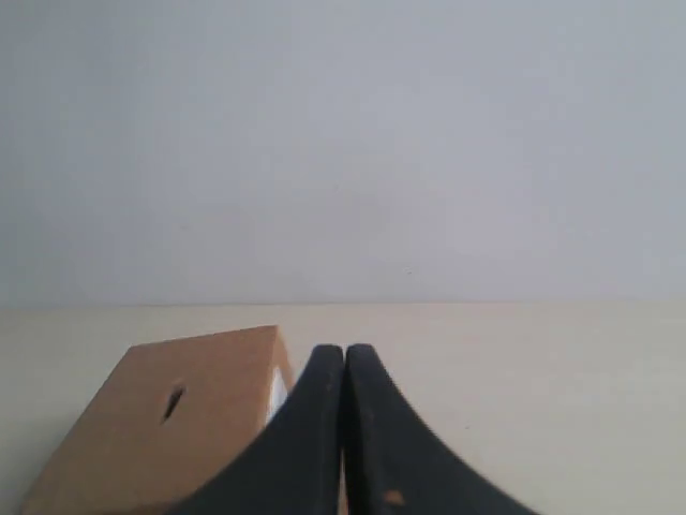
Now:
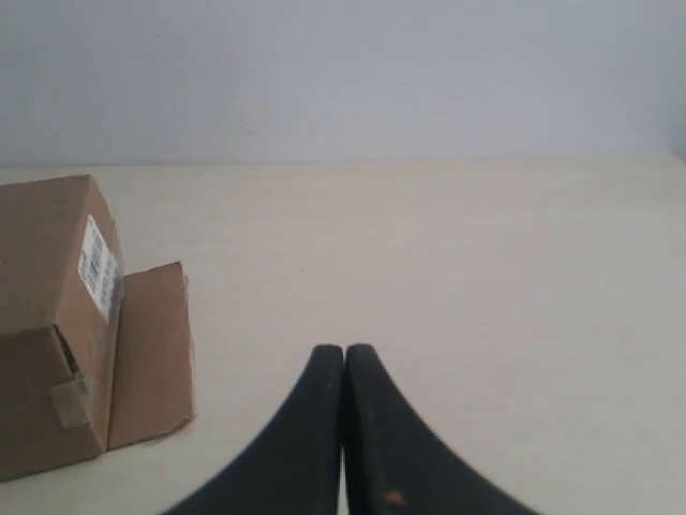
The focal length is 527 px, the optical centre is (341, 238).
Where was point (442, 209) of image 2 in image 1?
[637, 361]
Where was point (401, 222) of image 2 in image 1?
[589, 374]
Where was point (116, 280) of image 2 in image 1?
hidden
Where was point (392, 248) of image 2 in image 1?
[581, 405]
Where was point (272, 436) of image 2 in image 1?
on the gripper
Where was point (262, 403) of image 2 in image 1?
out of view
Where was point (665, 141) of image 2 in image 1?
out of view
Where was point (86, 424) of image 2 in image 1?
out of view
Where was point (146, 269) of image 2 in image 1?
hidden
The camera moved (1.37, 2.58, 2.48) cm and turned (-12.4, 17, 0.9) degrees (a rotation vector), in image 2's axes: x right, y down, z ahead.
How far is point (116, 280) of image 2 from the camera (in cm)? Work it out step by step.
In image 1: hidden, so can't triangulate
Estimated depth: about 39.4 cm
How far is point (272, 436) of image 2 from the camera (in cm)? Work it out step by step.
In image 1: it moves with the camera, so can't triangulate
Estimated depth: about 7.9 cm
